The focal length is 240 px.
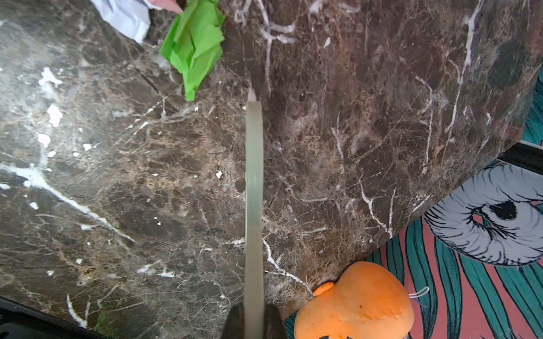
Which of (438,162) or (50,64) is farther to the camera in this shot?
(438,162)

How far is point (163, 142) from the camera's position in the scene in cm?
20.5

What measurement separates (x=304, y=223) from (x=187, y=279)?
0.555 ft

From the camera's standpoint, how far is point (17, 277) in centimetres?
19.5

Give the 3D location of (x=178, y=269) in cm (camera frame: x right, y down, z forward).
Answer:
(-11.3, 11.3, 27.2)

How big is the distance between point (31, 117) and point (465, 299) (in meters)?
0.60

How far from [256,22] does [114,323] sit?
0.34 m

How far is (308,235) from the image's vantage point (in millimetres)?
347

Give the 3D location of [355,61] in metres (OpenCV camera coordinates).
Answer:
(0.084, -0.102, 0.257)

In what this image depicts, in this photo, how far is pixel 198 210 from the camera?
250mm

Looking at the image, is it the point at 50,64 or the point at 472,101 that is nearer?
the point at 50,64

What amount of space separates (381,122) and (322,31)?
0.14 metres

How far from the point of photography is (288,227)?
32.2 centimetres

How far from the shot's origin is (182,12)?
17.0 centimetres

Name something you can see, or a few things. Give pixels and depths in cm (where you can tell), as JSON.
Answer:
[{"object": "thin pale green sweeper", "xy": [254, 183]}, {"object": "green scrap", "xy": [196, 42], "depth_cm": 18.0}]

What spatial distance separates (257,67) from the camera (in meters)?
0.22

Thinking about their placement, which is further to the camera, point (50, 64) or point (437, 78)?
point (437, 78)

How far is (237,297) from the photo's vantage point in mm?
340
